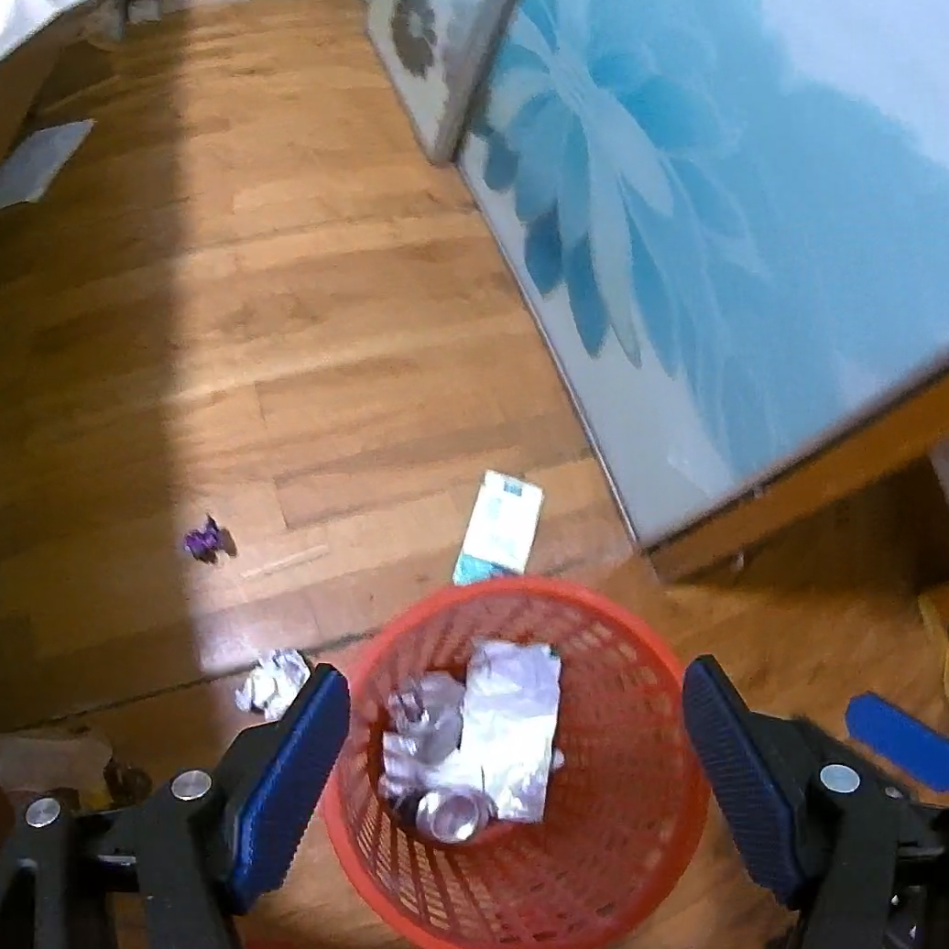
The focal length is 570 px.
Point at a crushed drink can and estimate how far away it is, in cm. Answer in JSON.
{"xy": [454, 814], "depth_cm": 44.9}
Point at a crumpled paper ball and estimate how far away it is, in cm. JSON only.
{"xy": [271, 684], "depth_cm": 50.2}
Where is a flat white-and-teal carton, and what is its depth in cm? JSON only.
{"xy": [501, 528], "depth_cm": 65.1}
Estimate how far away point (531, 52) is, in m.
0.548
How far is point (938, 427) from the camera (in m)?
0.315
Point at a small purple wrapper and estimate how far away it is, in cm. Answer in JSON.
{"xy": [208, 540], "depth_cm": 53.1}
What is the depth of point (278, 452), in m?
0.599
